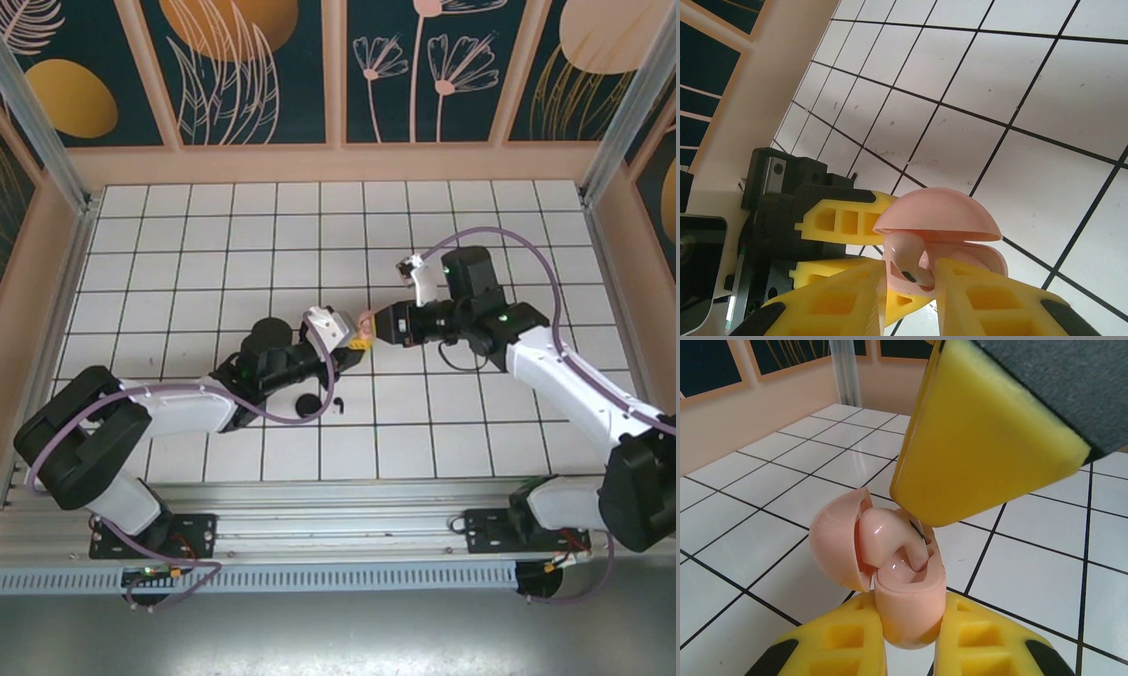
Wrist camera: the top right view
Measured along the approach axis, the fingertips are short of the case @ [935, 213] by 1cm.
